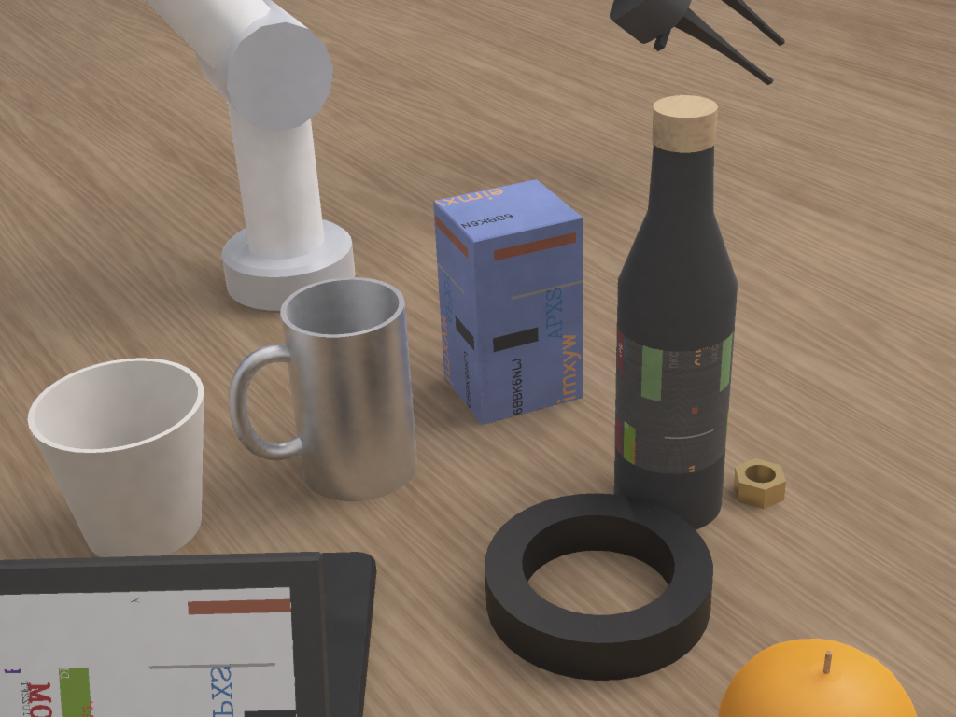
I want to know how far the point at (304, 102) is from the camera. No need to be exact. Answer: roughly 0.86 m
Which has more distance from the camera: the cup at (133, 478) or the box at (511, 299)? Answer: the box
How far back from the lens is the point at (119, 211)? No need to be exact. Answer: roughly 1.09 m
What's the additional depth of the point at (289, 252) compared with the nut at (759, 484)? No need to be exact. Answer: roughly 0.21 m
Which of the point at (285, 452) and the point at (849, 688) is the camera farther from? Answer: the point at (285, 452)
what depth is the point at (634, 462) at
No need to be exact. Answer: roughly 0.68 m
